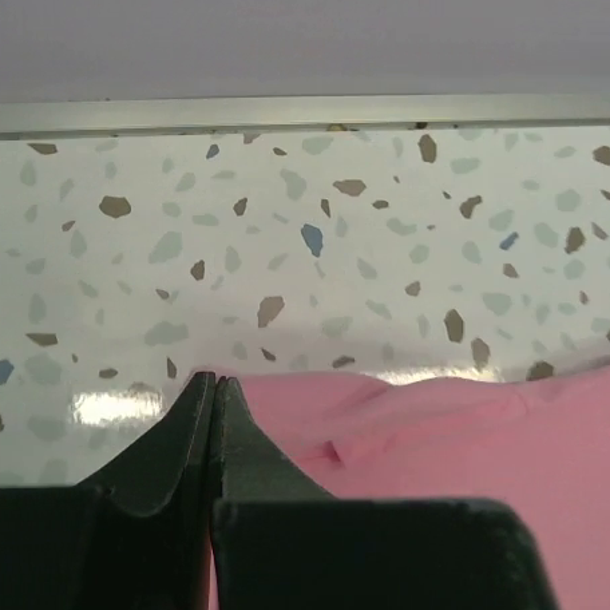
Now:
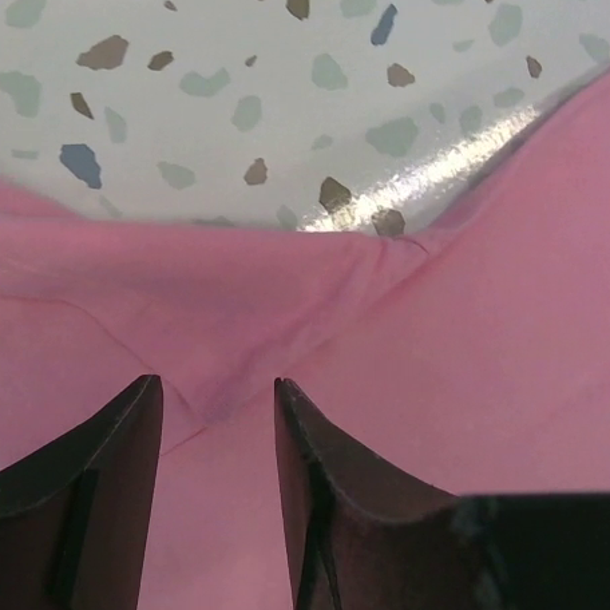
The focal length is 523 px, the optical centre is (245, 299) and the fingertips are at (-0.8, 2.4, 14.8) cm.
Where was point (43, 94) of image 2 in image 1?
[306, 191]
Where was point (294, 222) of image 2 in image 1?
[427, 327]
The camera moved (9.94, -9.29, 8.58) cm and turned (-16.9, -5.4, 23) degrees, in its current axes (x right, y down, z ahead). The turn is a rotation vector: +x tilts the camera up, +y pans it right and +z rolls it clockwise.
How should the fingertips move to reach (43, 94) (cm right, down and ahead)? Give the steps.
Same point in image 1: (306, 191)
Lens distortion: small
Without the rotation = (306, 191) rotated by (16.9, 5.4, -23) degrees = (279, -13)
Disparity in x = 279 - 43 = 236 px
Pixels from centre = 279 - 245 = 34 px
Depth = (focal length × move right - pixels from centre × move ahead) / disparity = (523 × 9.94 - 34 × 8.58) / 236 = (5198.62 - 291.72) / 236 = 4906.9 / 236 = 20.8 cm
Right of the camera ≈ -8.1 cm
Down from the camera ≈ -8.3 cm
Offset = (right, down, depth) - fingertips = (-8.1, -8.3, 20.8) - (-0.8, 2.4, 14.8) = (-7.3, -10.7, 6.0) cm
Between the fingers? no
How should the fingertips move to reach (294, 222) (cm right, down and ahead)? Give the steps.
Same point in image 1: (427, 327)
Lens distortion: small
Without the rotation = (427, 327) rotated by (16.9, 5.4, -23) degrees = (458, 80)
Disparity in x = 458 - 294 = 164 px
Pixels from centre = 458 - 245 = 213 px
Depth = (focal length × move right - pixels from centre × move ahead) / disparity = (523 × 9.94 - 213 × 8.58) / 164 = (5198.62 - 1827.54) / 164 = 3371.08 / 164 = 20.6 cm
Right of the camera = (x - centre x) × depth / focal length = (294 - 245) × 20.6 / 523 = 1.9 cm
Down from the camera = (y - centre y) × depth / focal length = (222 - 299) × 20.6 / 523 = -3.0 cm
Offset = (right, down, depth) - fingertips = (1.9, -3.0, 20.6) - (-0.8, 2.4, 14.8) = (2.7, -5.4, 5.8) cm
Between the fingers? no
